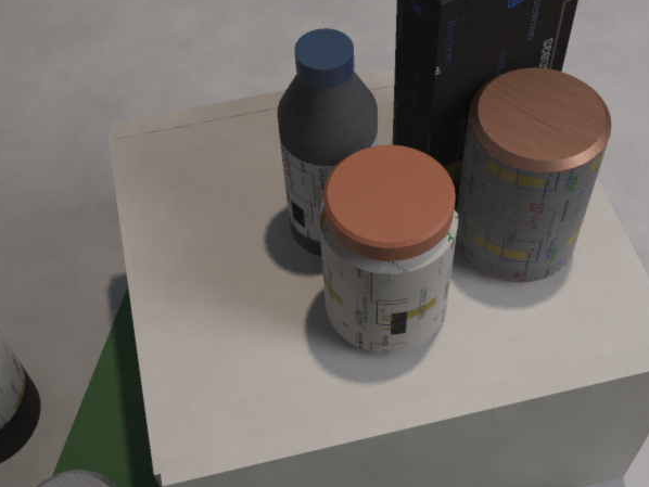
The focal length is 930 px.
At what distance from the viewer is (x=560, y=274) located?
56.0 centimetres

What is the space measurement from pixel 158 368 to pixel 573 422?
0.247 meters

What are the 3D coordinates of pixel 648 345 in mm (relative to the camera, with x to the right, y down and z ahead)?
(185, 58, 529)

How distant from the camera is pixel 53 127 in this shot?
0.886 metres

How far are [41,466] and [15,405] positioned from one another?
54mm

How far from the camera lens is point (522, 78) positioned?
1.651 ft

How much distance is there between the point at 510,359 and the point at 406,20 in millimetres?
197

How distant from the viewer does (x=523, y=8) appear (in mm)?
484

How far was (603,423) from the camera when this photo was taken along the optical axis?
1.865 ft

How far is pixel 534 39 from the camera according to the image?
509mm

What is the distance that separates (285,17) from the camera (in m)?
0.963

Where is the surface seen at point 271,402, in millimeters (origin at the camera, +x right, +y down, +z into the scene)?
(-29, 89, 518)

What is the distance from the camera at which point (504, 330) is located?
1.768 feet

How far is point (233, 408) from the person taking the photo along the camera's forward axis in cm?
51.7

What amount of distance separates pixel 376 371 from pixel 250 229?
0.127m

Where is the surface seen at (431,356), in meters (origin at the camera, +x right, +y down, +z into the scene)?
(0.061, 0.064, 0.531)
